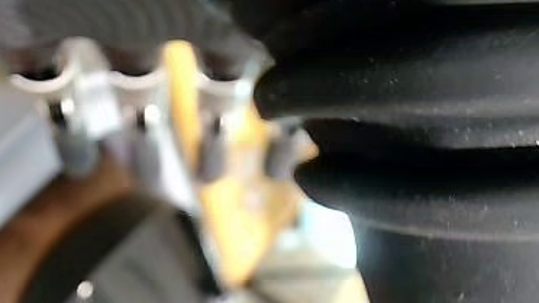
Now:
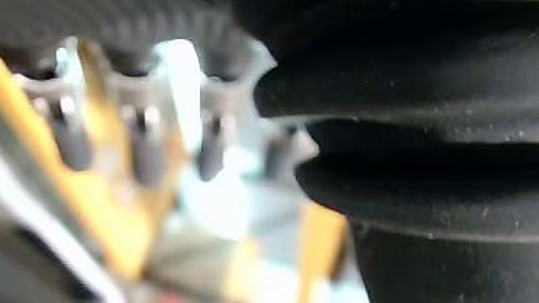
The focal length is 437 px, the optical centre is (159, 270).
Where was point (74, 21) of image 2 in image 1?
on the gripper
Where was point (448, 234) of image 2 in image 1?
on the gripper
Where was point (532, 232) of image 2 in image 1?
on the gripper
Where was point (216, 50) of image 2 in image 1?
on the gripper
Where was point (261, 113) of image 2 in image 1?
on the gripper
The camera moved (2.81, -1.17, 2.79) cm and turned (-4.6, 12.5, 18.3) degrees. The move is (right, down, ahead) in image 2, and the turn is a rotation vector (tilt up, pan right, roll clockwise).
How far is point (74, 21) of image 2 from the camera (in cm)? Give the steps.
Same point in image 1: it moves with the camera, so can't triangulate
Depth: about 9.0 cm
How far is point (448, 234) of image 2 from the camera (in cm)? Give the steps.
Same point in image 1: it moves with the camera, so can't triangulate
Depth: about 6.0 cm
